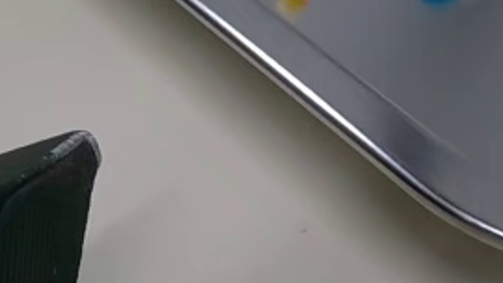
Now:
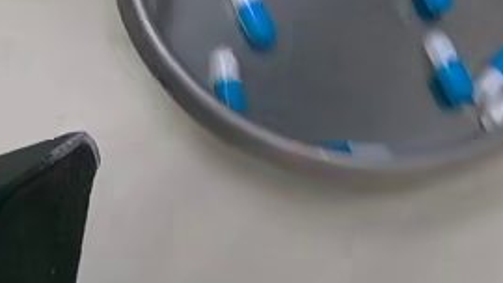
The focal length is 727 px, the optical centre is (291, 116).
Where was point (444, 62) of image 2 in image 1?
out of view
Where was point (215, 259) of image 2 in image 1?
out of view
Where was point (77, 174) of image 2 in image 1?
on the gripper
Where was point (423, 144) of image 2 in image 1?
out of view
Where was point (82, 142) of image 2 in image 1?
on the gripper
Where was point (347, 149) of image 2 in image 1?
out of view
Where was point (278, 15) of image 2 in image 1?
out of view
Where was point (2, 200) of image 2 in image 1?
on the gripper
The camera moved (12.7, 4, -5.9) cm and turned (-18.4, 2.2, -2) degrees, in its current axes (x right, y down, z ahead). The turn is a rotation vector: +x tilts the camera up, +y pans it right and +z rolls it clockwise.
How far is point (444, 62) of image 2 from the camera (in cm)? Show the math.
Match in image 1: out of view, so can't triangulate
Depth ≈ 20.1 cm
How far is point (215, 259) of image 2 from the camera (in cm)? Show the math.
Match in image 1: out of view, so can't triangulate
Depth ≈ 17.0 cm
